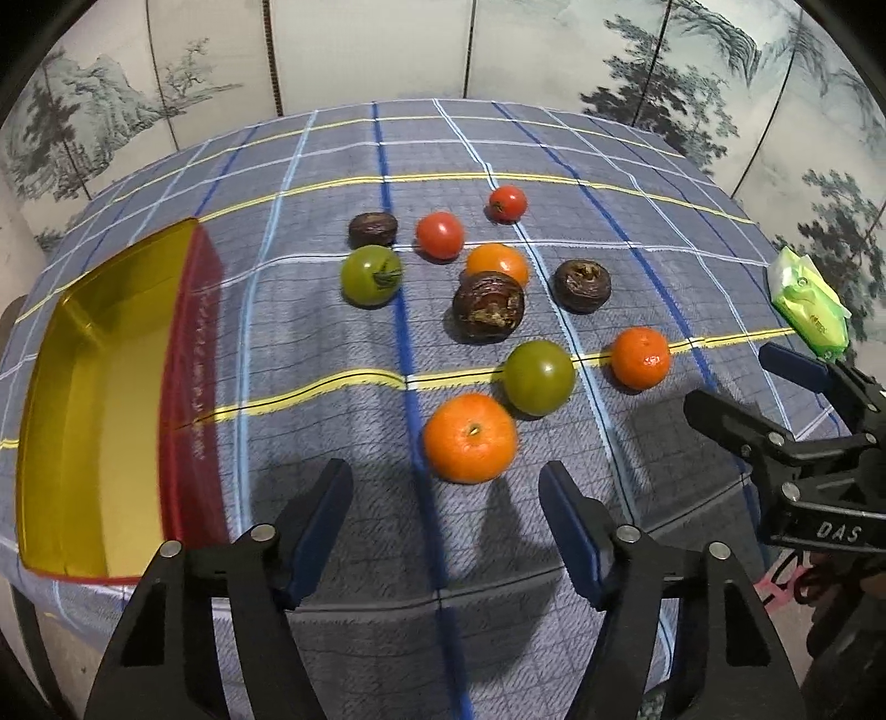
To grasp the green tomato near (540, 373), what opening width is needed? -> The green tomato near (540, 373) measures 3.5 centimetres across.
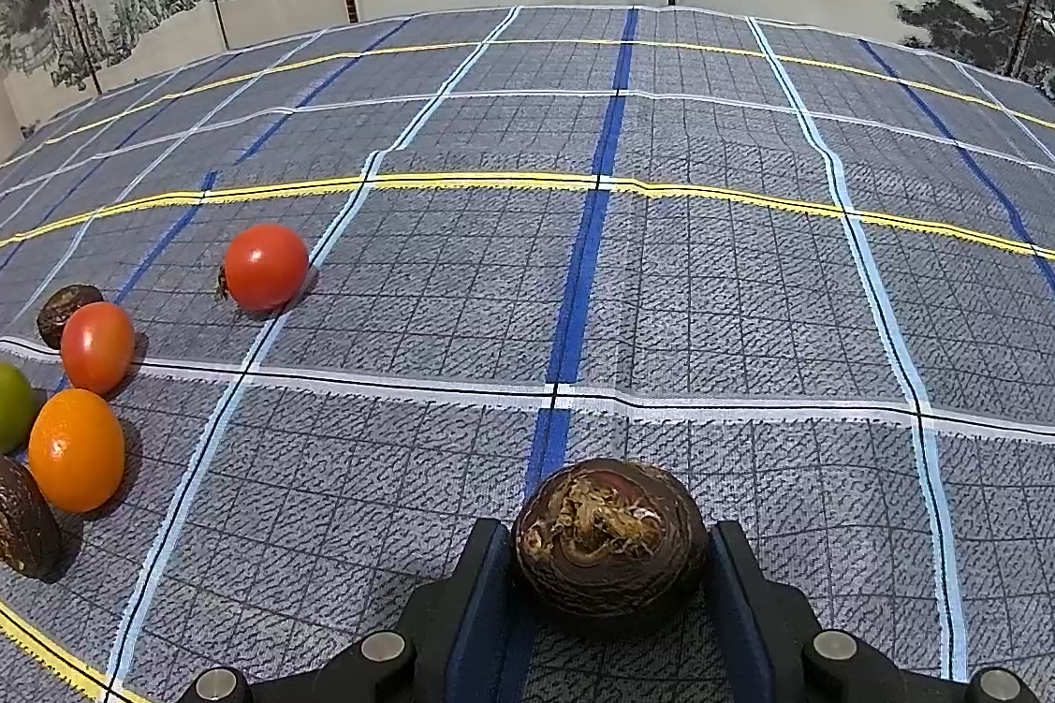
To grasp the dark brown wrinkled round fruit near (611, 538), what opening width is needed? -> The dark brown wrinkled round fruit near (611, 538) measures 3.6 centimetres across.
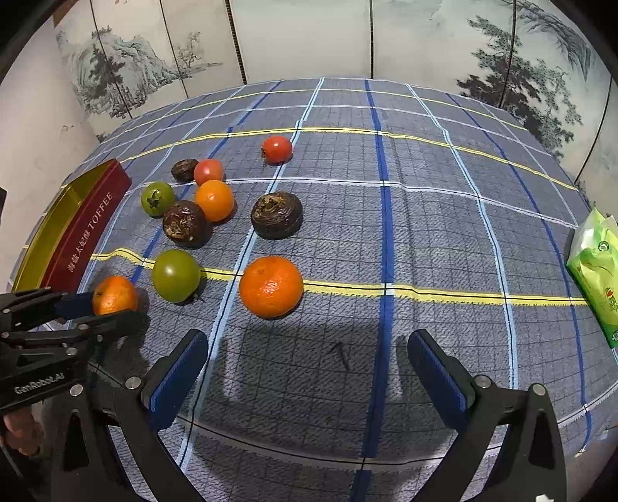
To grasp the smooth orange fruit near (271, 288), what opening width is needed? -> The smooth orange fruit near (271, 288) measures 3.7 centimetres across.
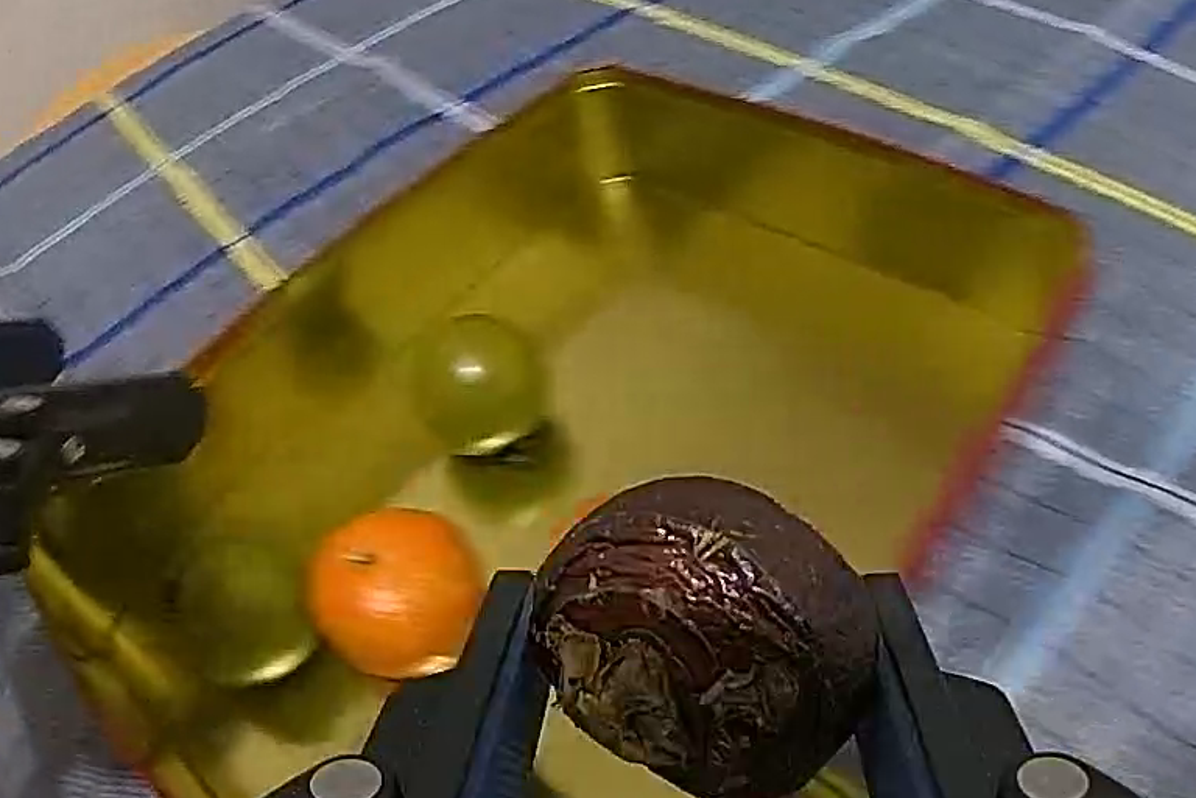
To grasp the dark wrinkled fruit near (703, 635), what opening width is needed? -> The dark wrinkled fruit near (703, 635) measures 3.7 centimetres across.
